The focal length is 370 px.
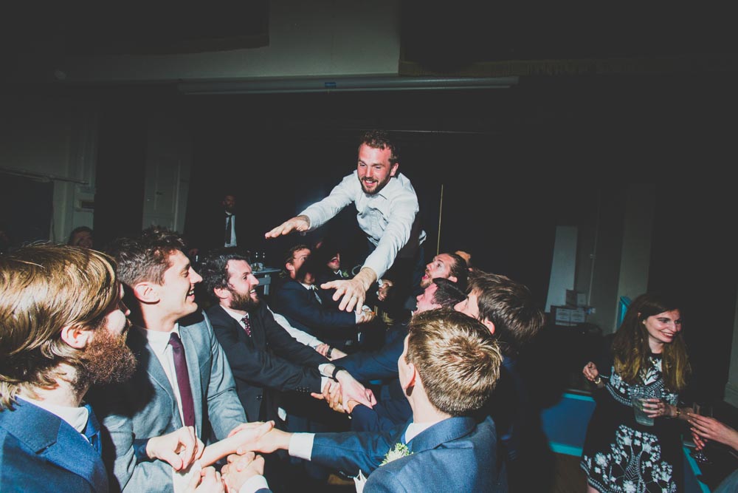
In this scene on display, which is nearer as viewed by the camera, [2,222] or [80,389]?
[80,389]

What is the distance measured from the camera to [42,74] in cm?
512

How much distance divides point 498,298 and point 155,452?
168 centimetres

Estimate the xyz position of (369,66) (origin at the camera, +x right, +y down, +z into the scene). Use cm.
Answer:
(0, -199, 409)

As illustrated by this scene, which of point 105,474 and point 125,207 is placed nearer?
point 105,474

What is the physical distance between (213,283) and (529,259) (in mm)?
4947

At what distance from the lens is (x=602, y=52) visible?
3.45 meters

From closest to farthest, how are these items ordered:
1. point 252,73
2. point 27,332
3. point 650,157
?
point 27,332 → point 252,73 → point 650,157

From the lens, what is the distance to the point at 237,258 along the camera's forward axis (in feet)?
8.30

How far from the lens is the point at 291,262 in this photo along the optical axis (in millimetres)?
3779

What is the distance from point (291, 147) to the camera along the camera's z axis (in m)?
6.25

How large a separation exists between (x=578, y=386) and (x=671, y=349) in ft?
7.14

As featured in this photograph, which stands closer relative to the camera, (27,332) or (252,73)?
(27,332)

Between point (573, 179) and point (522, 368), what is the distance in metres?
4.22

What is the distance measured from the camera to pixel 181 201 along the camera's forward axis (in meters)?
7.53

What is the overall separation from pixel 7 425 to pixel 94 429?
25 cm

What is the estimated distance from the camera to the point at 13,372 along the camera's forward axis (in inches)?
38.7

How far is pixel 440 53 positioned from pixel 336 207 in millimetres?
2259

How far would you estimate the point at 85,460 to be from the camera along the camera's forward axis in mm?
1007

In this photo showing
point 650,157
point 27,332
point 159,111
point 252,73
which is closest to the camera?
point 27,332

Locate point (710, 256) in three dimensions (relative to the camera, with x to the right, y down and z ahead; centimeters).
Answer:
(385, 11, 417)

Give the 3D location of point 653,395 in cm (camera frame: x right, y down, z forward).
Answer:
(184, 96, 239)

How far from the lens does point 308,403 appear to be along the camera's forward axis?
3.02 metres
